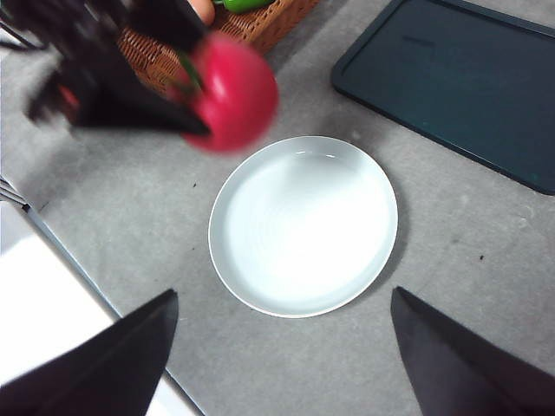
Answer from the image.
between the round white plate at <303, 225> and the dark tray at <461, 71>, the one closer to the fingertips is the round white plate.
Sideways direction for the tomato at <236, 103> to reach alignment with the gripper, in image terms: right.
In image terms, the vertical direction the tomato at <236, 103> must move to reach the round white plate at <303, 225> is down.
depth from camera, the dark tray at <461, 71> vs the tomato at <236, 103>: farther
